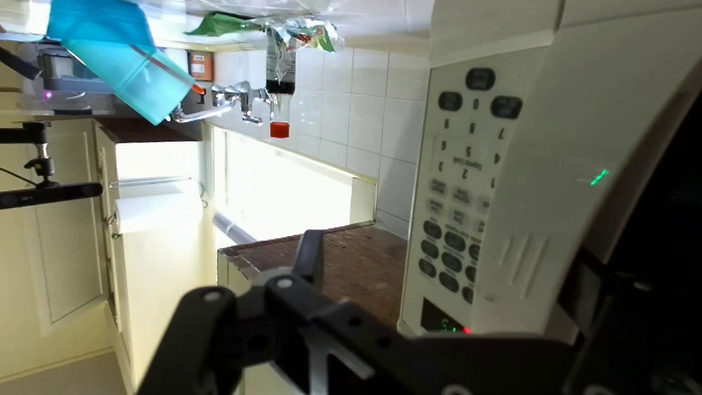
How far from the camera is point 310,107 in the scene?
0.965 m

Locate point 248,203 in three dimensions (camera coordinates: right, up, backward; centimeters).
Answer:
(-39.1, -1.8, -148.3)

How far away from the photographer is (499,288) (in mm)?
160

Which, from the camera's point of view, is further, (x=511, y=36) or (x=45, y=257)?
(x=45, y=257)

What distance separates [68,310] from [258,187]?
5.078 feet

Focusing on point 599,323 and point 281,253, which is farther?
point 281,253

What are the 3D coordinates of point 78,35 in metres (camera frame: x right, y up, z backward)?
(-0.330, 0.195, -0.481)

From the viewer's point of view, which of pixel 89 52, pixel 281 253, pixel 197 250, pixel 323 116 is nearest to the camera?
pixel 89 52

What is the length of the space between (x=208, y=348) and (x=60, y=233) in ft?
7.972

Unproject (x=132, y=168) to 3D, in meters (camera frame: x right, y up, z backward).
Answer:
(-0.822, 0.112, -1.493)

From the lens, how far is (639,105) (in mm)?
123

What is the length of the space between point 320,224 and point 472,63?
2.989ft

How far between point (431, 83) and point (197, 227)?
161.4cm

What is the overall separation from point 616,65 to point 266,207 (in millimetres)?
1285

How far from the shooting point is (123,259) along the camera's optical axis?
1.547m

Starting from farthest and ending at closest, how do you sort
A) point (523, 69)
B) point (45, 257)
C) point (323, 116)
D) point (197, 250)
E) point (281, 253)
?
point (45, 257)
point (197, 250)
point (323, 116)
point (281, 253)
point (523, 69)

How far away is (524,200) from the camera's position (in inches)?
5.95

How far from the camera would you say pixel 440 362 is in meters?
0.076

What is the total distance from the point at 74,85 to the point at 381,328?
146.4cm

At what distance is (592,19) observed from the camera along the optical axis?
0.470ft

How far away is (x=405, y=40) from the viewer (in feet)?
2.122

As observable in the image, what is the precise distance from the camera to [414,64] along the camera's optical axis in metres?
0.685

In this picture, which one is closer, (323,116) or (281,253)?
(281,253)
